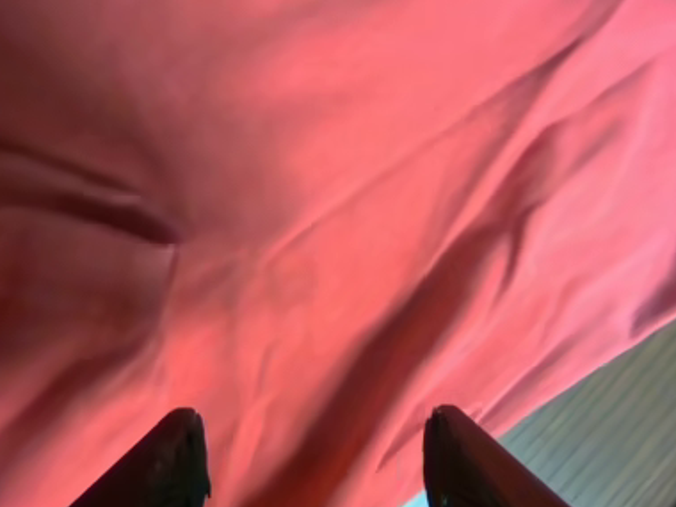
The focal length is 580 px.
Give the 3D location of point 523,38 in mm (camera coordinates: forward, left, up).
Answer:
(166, -54, 62)

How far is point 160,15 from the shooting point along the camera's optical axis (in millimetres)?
126

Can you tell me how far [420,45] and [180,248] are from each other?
0.083 metres

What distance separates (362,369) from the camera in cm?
16.0

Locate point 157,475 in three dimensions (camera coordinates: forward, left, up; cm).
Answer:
(7.0, 2.2, -2.7)

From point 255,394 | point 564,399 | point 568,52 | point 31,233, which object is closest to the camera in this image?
point 31,233

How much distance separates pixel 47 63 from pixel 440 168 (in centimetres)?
10.1

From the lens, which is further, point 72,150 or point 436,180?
point 436,180

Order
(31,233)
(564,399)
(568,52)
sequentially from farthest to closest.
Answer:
(564,399) > (568,52) > (31,233)

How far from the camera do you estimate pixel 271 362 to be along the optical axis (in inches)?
5.90

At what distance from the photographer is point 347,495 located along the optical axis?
0.503ft

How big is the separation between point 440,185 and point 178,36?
0.261ft

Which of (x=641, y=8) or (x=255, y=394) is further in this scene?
(x=641, y=8)

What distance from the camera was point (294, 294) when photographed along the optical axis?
0.491ft

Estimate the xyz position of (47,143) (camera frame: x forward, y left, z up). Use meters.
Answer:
(0.120, 0.062, 0.024)

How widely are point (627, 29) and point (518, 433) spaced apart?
13.3 cm

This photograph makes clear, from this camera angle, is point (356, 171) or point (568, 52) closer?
point (356, 171)

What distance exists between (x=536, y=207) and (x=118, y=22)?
124 mm

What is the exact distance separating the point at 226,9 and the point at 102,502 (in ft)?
0.357

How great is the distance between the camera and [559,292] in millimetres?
184

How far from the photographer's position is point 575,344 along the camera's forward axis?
0.631 ft

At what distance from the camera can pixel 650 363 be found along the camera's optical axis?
8.47 inches

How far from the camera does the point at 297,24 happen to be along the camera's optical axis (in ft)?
0.457
